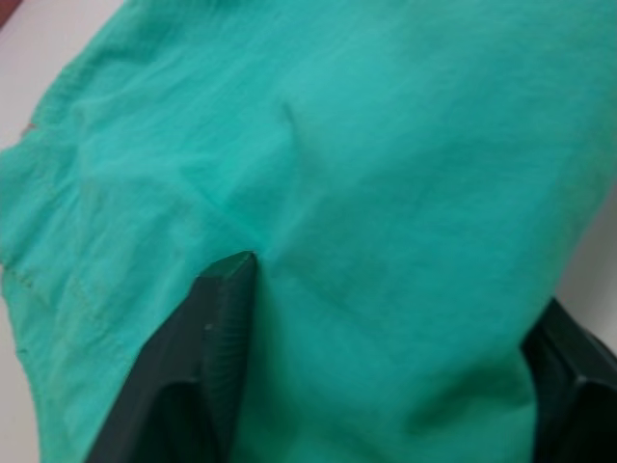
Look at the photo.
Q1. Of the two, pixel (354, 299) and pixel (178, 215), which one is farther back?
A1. Pixel (178, 215)

